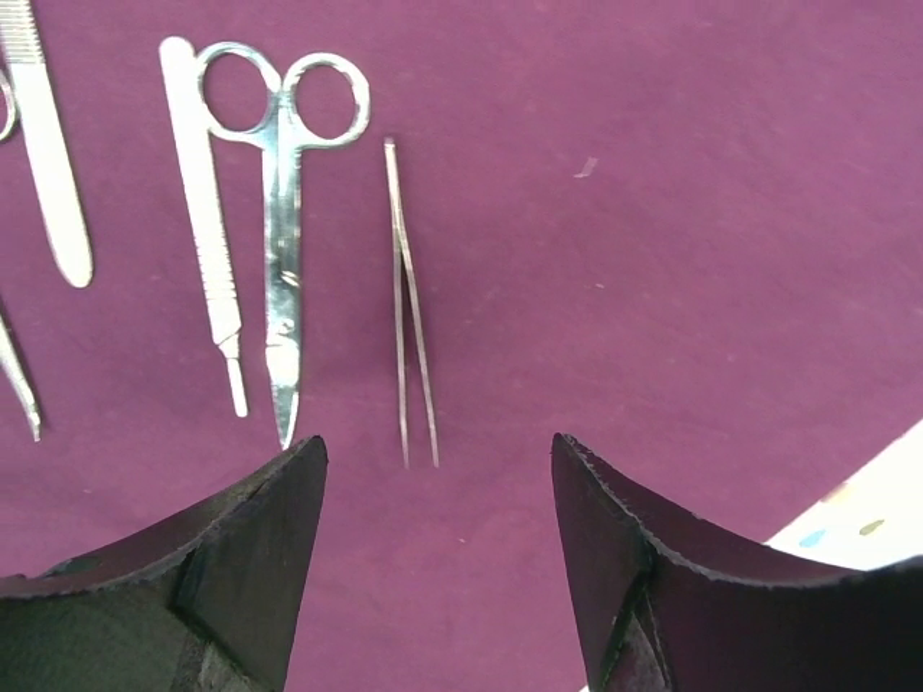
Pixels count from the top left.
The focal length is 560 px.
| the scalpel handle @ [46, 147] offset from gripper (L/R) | 4.8 inches to the left |
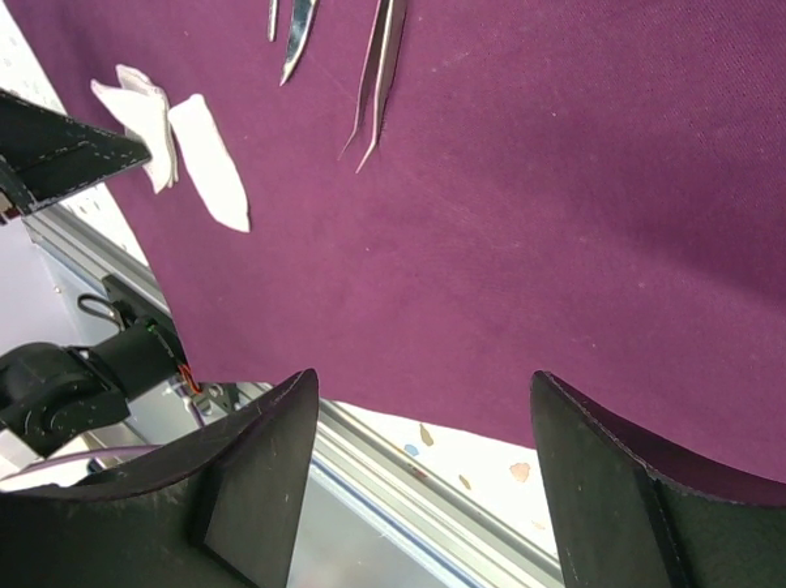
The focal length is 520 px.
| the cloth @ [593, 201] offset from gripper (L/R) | 2.3 inches to the right |
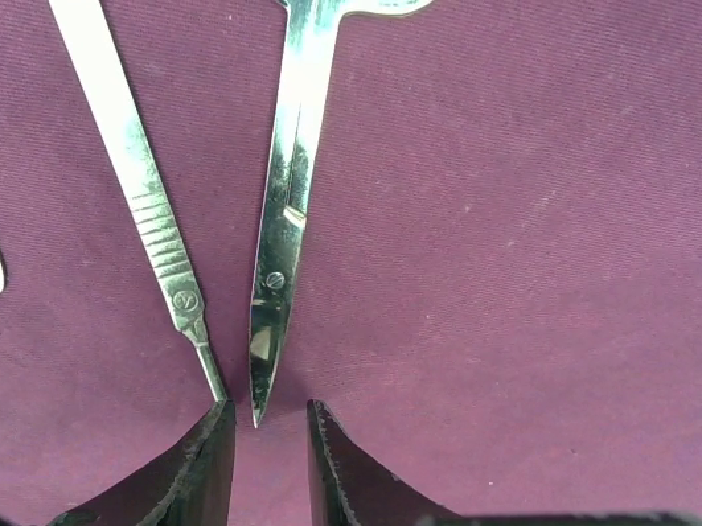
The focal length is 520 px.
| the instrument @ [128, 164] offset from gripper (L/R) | 1.2 inches to the left |
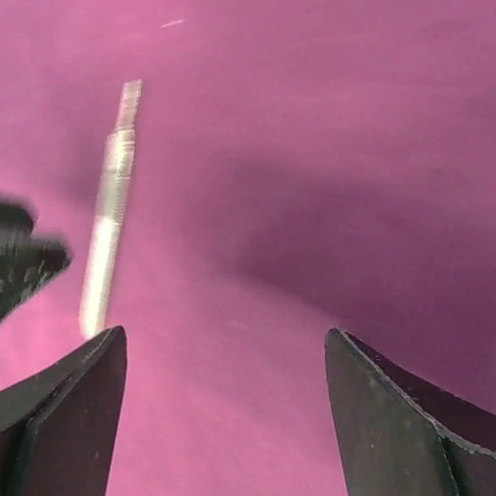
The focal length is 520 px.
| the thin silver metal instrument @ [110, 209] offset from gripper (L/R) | 1.8 inches to the left |
